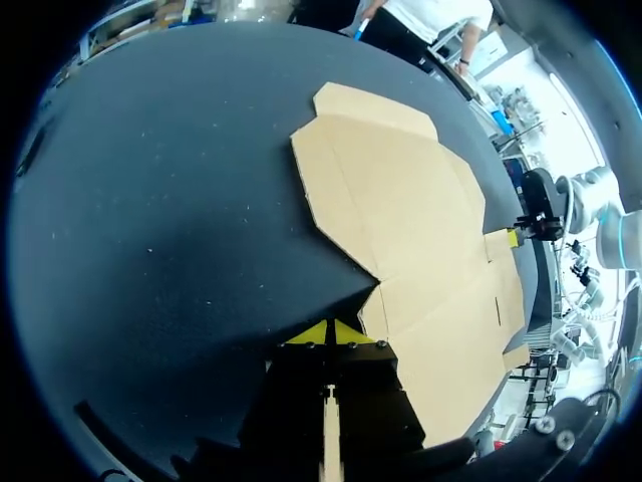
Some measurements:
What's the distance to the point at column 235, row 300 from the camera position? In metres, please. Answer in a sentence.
From the lens, the point at column 235, row 300 is about 0.095 metres away.
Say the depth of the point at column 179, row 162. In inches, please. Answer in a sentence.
In camera coordinates, the point at column 179, row 162 has a depth of 3.8 inches.
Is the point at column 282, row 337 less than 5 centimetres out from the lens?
no
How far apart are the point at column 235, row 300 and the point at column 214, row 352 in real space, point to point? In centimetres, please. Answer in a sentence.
The vector from the point at column 235, row 300 to the point at column 214, row 352 has a length of 3.0 centimetres.
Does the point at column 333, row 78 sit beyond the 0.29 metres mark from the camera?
no
